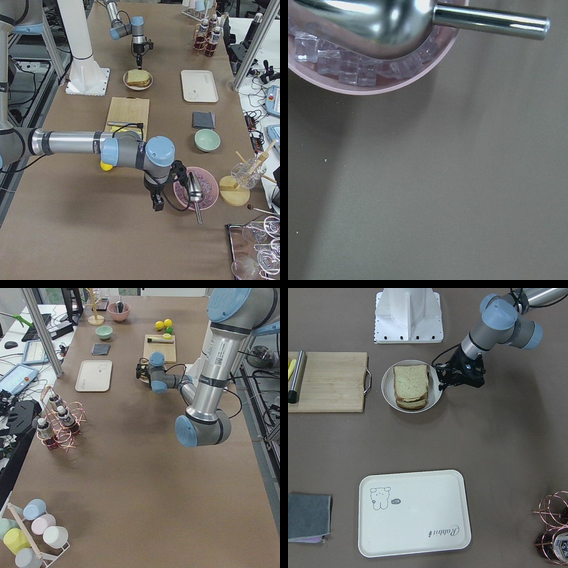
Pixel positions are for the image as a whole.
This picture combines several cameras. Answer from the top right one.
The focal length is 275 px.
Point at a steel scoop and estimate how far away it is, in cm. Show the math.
Location: (373, 18)
Edge pixels: (300, 26), (549, 26)
Apparent size = 549 - 300 = 249 px
True size: about 22.3 cm
Depth = focal length * true size / apparent size = 275 * 22.3 / 249 = 24.6 cm
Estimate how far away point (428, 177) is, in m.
0.349
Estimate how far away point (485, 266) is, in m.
0.354
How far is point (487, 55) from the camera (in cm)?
34.5
